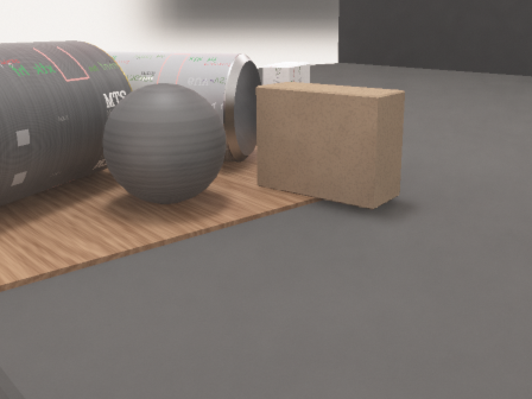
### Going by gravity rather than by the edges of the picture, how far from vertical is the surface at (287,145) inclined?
0 deg

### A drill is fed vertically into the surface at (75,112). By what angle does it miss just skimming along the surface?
9 deg

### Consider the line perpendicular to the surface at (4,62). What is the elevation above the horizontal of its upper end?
55 deg

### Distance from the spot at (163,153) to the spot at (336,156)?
0.081 m

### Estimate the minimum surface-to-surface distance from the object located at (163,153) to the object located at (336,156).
0.021 m

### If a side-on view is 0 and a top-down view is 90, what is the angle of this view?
17 deg

